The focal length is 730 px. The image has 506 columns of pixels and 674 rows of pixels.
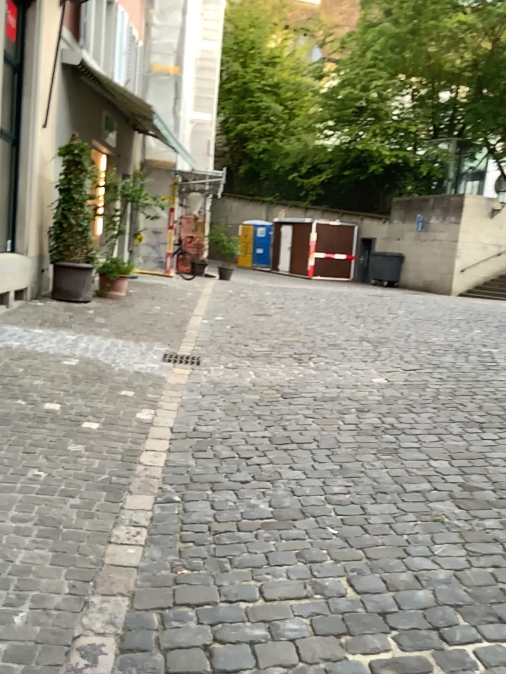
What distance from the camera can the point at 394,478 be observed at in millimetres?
4130

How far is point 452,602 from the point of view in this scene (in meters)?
2.80

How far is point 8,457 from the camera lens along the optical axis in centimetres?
398

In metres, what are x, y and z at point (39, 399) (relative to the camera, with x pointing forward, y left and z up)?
(5.05, 1.45, -0.43)

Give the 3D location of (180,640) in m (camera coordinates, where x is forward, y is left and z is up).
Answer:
(2.52, 0.25, -1.06)

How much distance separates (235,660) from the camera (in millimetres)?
2413

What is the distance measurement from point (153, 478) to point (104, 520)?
1.90 ft

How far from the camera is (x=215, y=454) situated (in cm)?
443

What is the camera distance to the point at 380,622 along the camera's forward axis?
2.64m

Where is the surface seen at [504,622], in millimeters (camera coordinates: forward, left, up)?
(2652, -936, -1068)

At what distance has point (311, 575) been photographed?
2.99 metres

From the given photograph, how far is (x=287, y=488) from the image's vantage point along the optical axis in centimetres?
392

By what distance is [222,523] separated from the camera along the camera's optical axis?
3461mm
